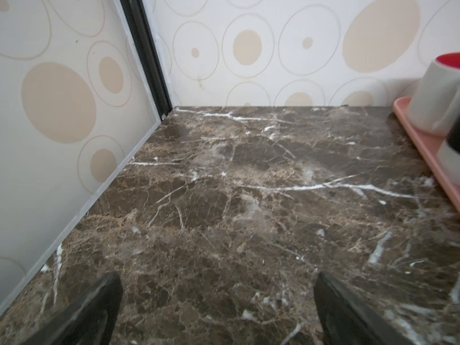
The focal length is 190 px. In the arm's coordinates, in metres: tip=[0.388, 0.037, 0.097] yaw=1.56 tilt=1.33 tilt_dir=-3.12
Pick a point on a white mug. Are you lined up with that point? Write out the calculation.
White mug: pixel (439, 84)
Going straight down, the gripper lands at: (229, 332)
Gap right in the image ~ 0.281 m
Gap up in the image ~ 0.207 m
Image right, in the arm's axes = (cos(yaw), sin(yaw)) = (cos(1.56), sin(1.56)) = (0.011, 1.000)
Image up, in the arm's axes = (-sin(yaw), cos(yaw)) = (-1.000, 0.011)
Move = gap right * image right + gap up * image up = 0.281 * (0.011, 1.000) + 0.207 * (-1.000, 0.011) = (-0.204, 0.283) m
Target = tip + move = (0.388, 0.037) + (-0.204, 0.283) = (0.184, 0.320) m
Distance to move = sqrt((-0.204)**2 + 0.283**2) = 0.349 m
Lined up (within 0.02 m)? 0.349 >= 0.02, so no
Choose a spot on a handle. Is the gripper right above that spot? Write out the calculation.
Handle: pixel (441, 127)
Going straight down, the gripper lands at: (229, 332)
Gap right in the image ~ 0.290 m
Gap up in the image ~ 0.183 m
Image right, in the arm's axes = (cos(yaw), sin(yaw)) = (cos(1.56), sin(1.56)) = (0.011, 1.000)
Image up, in the arm's axes = (-sin(yaw), cos(yaw)) = (-1.000, 0.011)
Move = gap right * image right + gap up * image up = 0.290 * (0.011, 1.000) + 0.183 * (-1.000, 0.011) = (-0.180, 0.292) m
Target = tip + move = (0.388, 0.037) + (-0.180, 0.292) = (0.208, 0.329) m
Distance to move = sqrt((-0.180)**2 + 0.292**2) = 0.343 m
Lined up (within 0.02 m)? 0.343 >= 0.02, so no
